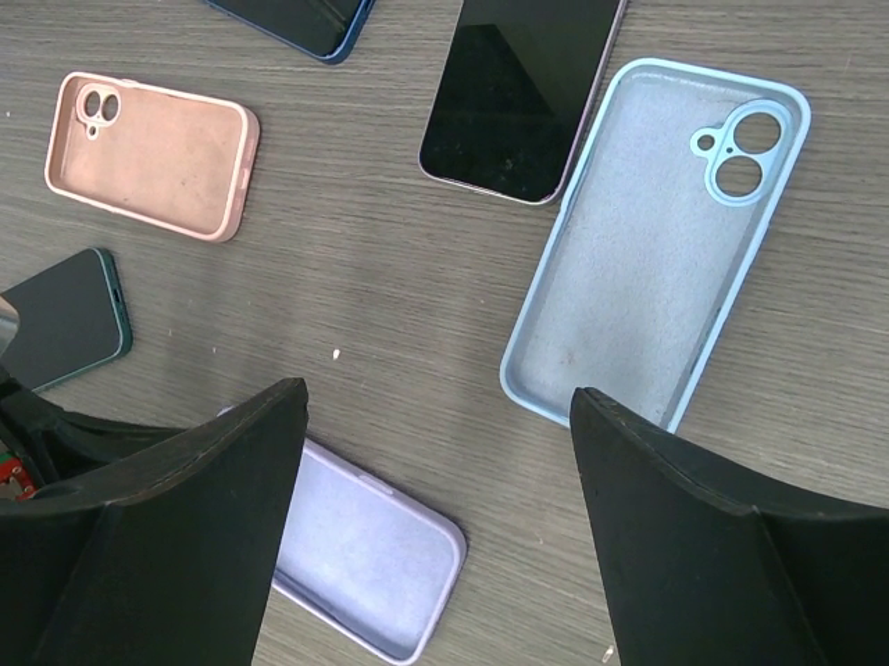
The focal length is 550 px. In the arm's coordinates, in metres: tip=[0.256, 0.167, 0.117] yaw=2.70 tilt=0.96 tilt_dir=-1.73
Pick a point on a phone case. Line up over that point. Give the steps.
Phone case: pixel (156, 156)
Going straight down, the gripper lands at: (521, 380)
Gap right in the image ≈ -0.219 m
Gap up in the image ≈ 0.128 m
Image right, in the arm's axes = (cos(yaw), sin(yaw)) = (cos(2.70), sin(2.70)) = (-0.904, 0.427)
Image up, in the arm's axes = (-sin(yaw), cos(yaw)) = (-0.427, -0.904)
Move = gap right * image right + gap up * image up = -0.219 * (-0.904, 0.427) + 0.128 * (-0.427, -0.904) = (0.143, -0.209) m
Target = tip + move = (0.256, 0.167) + (0.143, -0.209) = (0.399, -0.042) m
Distance to move = sqrt(0.143^2 + (-0.209)^2) = 0.253 m
Lined up already (within 0.02 m)? 0.253 >= 0.02, so no
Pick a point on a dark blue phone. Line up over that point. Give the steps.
Dark blue phone: pixel (322, 28)
Going straight down, the gripper lands at: (521, 380)
Gap right in the image ≈ -0.099 m
Gap up in the image ≈ 0.175 m
Image right, in the arm's axes = (cos(yaw), sin(yaw)) = (cos(2.70), sin(2.70)) = (-0.904, 0.427)
Image up, in the arm's axes = (-sin(yaw), cos(yaw)) = (-0.427, -0.904)
Move = gap right * image right + gap up * image up = -0.099 * (-0.904, 0.427) + 0.175 * (-0.427, -0.904) = (0.015, -0.200) m
Target = tip + move = (0.256, 0.167) + (0.015, -0.200) = (0.271, -0.033) m
Distance to move = sqrt(0.015^2 + (-0.200)^2) = 0.201 m
Lined up already (within 0.02 m)? 0.201 >= 0.02, so no
